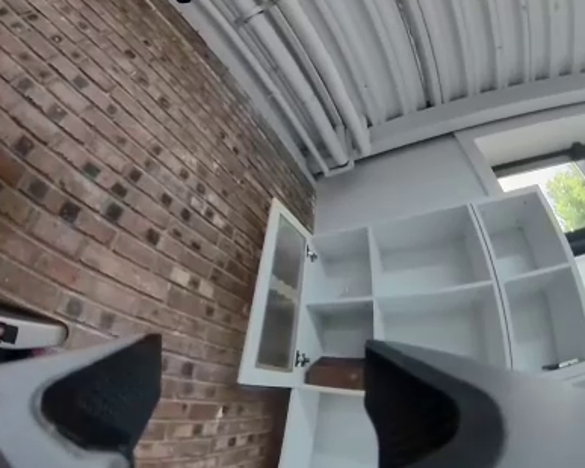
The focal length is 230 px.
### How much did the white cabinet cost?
Can't tell from the photo.

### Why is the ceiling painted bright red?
It isn't red; it's white or light grey.

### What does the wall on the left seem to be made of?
Brick.

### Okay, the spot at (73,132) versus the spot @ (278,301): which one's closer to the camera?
The spot at (73,132).

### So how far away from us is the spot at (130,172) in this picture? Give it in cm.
About 50.0 cm.

